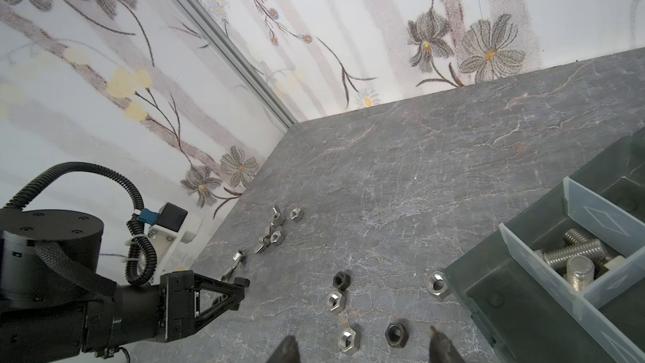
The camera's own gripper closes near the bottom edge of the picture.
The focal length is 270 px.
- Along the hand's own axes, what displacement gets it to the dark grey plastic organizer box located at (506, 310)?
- 13.4 cm to the right; 10.8 cm down; 11.2 cm forward.
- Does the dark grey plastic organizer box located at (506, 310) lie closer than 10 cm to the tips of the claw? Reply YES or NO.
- NO.
